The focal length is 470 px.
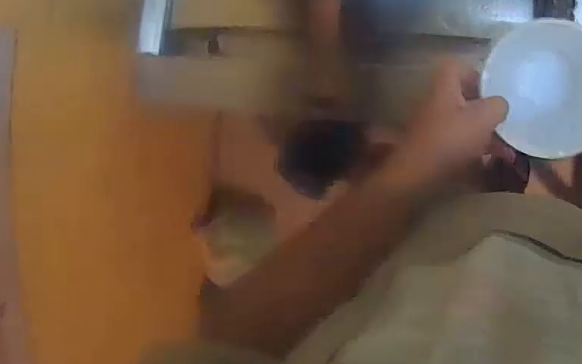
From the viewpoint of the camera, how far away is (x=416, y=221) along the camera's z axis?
358 millimetres

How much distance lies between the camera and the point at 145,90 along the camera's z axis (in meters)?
1.023

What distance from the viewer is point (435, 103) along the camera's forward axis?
0.361 meters

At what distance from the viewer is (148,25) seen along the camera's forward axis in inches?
28.85
